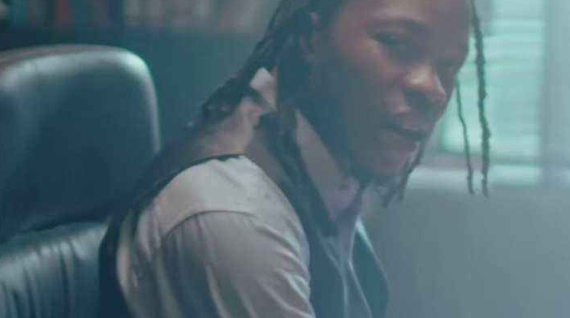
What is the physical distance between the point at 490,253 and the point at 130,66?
1.61 meters

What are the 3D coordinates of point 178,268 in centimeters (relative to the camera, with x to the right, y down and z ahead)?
(-11, 11, 120)

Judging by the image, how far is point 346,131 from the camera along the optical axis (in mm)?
1360

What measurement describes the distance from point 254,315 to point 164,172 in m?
0.20

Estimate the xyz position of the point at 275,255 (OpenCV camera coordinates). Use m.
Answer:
(-0.01, 0.10, 1.20)

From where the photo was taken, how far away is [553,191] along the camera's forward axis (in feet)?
9.68

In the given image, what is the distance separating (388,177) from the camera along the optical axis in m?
1.40

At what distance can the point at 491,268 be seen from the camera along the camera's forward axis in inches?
118

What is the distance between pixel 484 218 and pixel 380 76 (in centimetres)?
171

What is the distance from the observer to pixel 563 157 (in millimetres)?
2953

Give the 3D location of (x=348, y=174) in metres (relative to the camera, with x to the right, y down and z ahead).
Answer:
(0.07, 0.02, 1.41)

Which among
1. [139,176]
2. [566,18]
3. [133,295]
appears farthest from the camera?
[566,18]

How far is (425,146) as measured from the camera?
55.8 inches

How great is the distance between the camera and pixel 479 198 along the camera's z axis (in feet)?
9.79

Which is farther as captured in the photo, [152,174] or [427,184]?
[427,184]

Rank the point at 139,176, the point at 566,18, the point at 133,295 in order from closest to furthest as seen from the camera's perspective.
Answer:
the point at 133,295 < the point at 139,176 < the point at 566,18

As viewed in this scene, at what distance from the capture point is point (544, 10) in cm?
296

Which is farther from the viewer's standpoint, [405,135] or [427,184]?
[427,184]

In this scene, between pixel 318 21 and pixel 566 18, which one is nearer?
pixel 318 21

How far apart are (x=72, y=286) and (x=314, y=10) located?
444 millimetres

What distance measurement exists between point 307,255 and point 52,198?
1.16 ft

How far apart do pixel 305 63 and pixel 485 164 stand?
14.6 inches

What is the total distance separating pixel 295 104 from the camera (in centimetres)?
139
